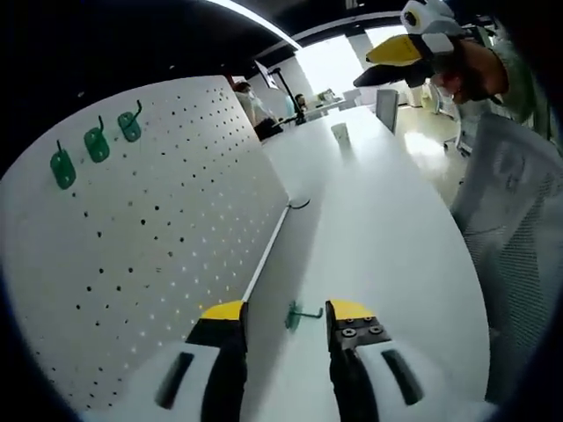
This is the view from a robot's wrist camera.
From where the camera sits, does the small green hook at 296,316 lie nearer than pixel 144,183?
Nope
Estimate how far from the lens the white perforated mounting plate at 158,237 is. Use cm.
17.9
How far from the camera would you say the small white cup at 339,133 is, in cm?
69.0
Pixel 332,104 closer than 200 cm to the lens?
Nope
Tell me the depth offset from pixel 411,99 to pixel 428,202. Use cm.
-332.5
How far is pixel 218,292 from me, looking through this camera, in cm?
24.3
